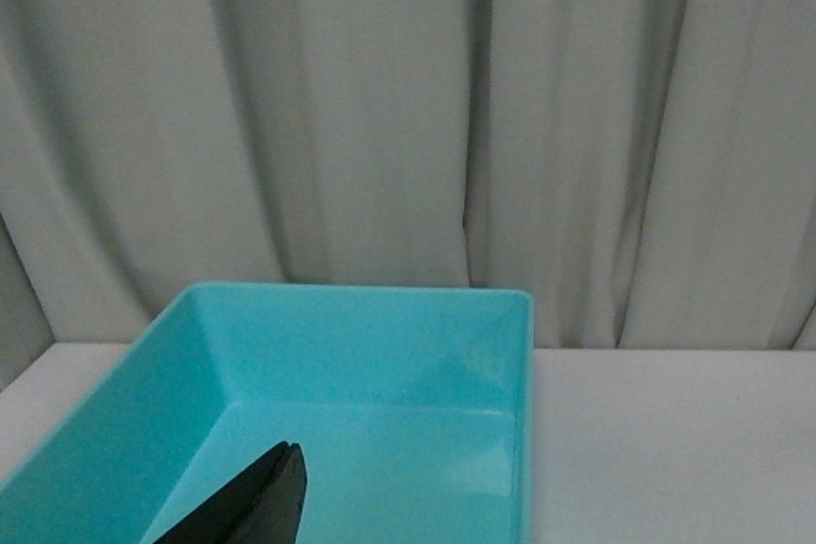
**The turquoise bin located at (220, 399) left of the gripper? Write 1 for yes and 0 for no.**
1

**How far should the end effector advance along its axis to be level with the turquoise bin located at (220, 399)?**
0.309 m

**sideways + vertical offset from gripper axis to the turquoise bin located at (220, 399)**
0.214 m to the left and 0.230 m down

